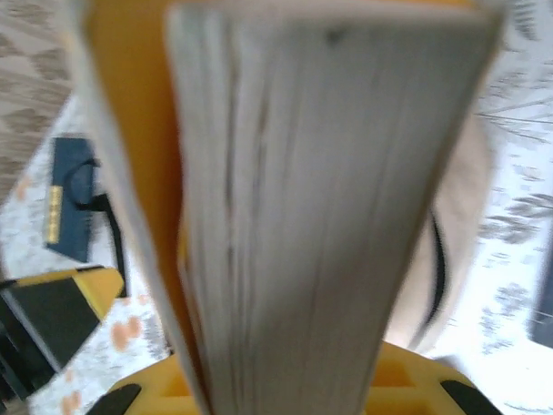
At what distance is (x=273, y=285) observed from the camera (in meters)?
0.051

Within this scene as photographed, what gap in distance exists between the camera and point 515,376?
218 millimetres

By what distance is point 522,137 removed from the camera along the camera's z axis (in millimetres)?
217

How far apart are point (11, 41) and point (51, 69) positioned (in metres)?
0.065

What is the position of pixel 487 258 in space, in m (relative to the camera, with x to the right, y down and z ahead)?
(0.139, 0.034, 0.228)

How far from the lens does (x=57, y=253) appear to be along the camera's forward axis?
1.880 ft

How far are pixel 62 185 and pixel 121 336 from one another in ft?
0.854

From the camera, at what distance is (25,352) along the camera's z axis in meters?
0.209

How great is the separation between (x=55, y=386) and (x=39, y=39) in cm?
55.3

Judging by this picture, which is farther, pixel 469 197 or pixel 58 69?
pixel 58 69

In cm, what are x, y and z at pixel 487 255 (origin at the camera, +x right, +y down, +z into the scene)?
(13.8, 3.1, 22.8)

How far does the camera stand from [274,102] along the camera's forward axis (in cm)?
4.3

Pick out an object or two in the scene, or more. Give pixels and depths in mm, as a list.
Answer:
- bag (457,262): 239 mm

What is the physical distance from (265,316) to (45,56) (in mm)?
642

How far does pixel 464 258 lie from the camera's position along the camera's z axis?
0.236 m

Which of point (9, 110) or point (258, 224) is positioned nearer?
point (258, 224)

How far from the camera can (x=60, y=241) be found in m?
0.568

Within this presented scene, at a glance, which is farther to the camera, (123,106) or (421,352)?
(421,352)
